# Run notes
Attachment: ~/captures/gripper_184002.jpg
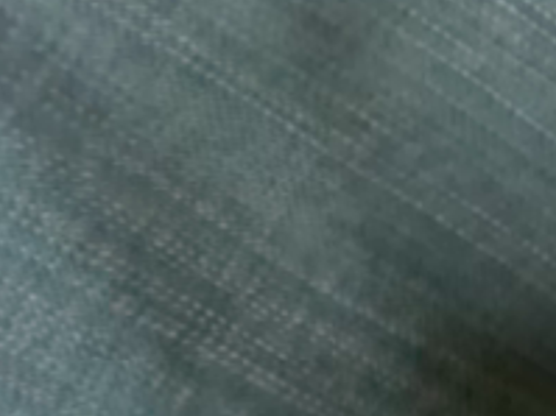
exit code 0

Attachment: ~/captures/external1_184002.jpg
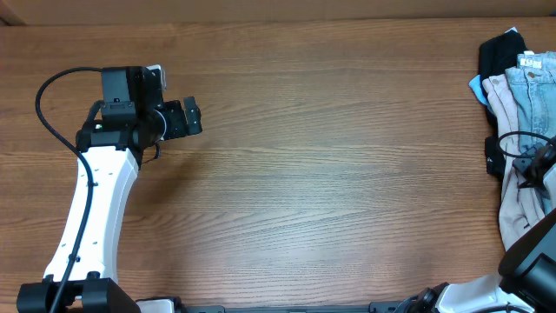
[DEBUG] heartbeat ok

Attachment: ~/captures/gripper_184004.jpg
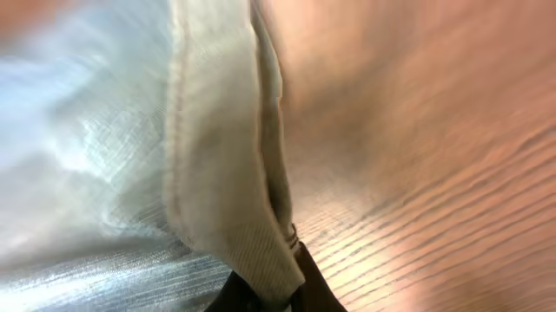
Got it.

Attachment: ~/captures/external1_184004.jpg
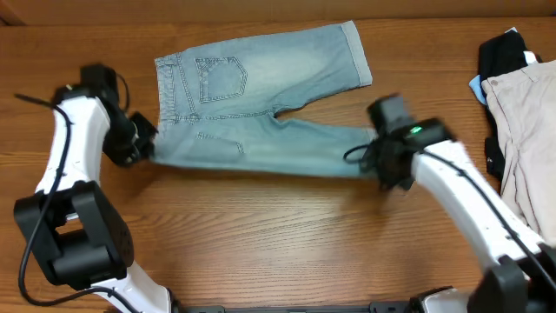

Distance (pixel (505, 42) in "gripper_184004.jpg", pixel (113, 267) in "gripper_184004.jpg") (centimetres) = 32
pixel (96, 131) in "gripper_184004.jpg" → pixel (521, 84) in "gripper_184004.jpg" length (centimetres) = 28
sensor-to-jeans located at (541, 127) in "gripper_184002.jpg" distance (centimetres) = 8
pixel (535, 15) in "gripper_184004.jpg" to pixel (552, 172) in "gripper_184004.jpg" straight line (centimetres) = 10
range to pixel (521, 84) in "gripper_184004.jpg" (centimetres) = 18
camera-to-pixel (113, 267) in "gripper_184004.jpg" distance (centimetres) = 23
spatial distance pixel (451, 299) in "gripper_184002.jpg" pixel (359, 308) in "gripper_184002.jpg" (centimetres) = 1
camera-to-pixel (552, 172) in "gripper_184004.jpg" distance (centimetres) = 19
